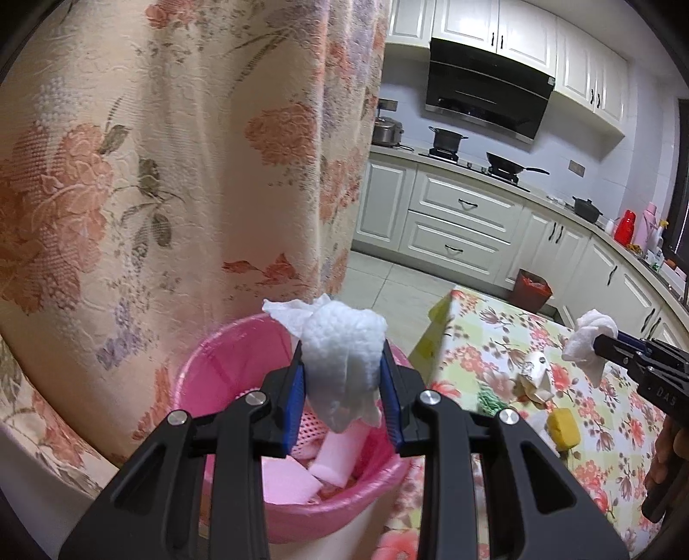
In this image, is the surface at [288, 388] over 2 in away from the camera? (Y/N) Y
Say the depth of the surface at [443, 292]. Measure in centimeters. 167.2 cm
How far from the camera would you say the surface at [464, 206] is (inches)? 58.8 in
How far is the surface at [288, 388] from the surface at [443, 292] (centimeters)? 173.0 cm
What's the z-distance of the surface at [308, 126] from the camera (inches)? 9.1 in
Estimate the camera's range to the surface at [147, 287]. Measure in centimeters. 16.8 cm
